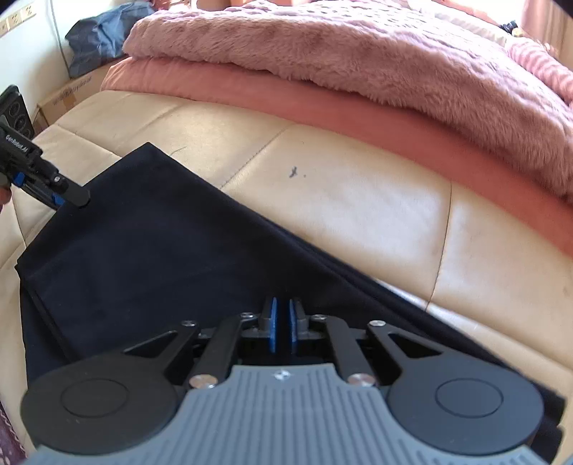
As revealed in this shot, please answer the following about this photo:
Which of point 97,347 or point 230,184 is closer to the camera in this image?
point 97,347

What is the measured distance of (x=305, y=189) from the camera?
224mm

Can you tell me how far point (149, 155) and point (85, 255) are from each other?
0.378ft

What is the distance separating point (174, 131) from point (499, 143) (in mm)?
397

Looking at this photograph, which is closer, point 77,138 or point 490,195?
point 490,195

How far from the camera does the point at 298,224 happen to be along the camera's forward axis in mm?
202

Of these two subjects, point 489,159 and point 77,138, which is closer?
point 489,159

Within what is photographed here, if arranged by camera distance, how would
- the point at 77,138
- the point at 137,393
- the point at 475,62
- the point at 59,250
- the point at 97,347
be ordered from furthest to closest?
the point at 77,138 > the point at 475,62 > the point at 59,250 > the point at 97,347 > the point at 137,393

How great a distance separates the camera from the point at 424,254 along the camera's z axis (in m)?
0.177

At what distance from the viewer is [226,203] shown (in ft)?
0.614

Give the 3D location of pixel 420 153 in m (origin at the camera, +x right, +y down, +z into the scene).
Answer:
(0.143, -0.093, 0.244)

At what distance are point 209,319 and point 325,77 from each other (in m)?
0.310

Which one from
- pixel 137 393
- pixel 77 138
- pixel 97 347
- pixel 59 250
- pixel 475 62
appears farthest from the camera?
pixel 77 138

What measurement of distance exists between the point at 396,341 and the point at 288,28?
39.6 cm

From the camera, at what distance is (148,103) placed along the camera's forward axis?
1.237ft

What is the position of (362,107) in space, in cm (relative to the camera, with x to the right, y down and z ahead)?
(9.2, -15.9, 28.0)

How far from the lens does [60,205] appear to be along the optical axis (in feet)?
0.599

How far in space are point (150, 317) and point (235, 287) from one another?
5.6 centimetres

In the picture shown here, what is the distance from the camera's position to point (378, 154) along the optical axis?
247 millimetres

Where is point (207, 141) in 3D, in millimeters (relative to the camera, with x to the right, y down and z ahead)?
(-88, -113, 279)

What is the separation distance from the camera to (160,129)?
0.308 metres

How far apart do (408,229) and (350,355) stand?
0.502ft

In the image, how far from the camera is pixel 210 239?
6.94 inches
